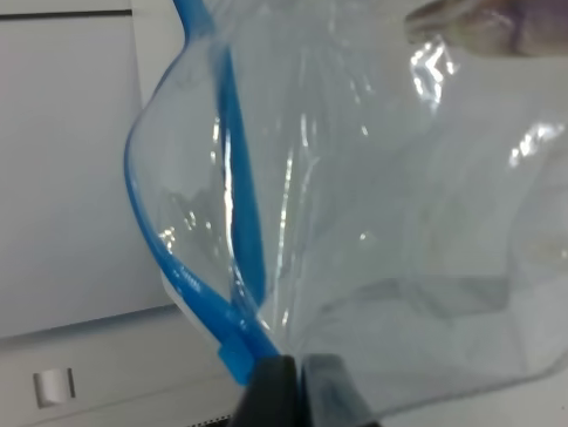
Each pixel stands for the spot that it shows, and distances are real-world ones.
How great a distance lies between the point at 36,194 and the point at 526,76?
67.1 cm

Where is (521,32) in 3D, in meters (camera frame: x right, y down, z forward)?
(0.093, -0.071, 0.283)

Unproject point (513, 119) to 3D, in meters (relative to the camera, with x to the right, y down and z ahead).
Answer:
(0.094, -0.039, 0.294)

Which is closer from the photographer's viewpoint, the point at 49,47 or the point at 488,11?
the point at 488,11

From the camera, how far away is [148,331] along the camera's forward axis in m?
1.34

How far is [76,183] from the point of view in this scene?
84.8 cm

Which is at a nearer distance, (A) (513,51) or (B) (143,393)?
(A) (513,51)

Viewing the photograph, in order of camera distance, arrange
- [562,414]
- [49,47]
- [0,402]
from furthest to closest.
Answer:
[0,402] → [49,47] → [562,414]

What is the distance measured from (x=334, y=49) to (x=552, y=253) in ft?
0.54

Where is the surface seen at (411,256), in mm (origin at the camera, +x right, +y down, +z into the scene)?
(61, 20, 339)

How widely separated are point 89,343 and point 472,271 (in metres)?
1.10

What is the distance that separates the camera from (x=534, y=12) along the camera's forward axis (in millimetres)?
276

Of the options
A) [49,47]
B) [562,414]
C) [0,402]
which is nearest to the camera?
[562,414]

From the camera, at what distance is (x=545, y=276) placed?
28.3 centimetres

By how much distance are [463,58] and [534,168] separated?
0.06 metres

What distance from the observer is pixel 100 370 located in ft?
4.32

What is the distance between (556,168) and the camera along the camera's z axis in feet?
0.91

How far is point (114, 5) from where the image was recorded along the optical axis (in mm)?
828

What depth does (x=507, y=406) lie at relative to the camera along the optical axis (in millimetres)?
312

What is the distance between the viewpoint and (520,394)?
0.994 feet

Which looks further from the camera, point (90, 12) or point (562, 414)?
point (90, 12)

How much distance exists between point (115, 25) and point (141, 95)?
0.09 meters
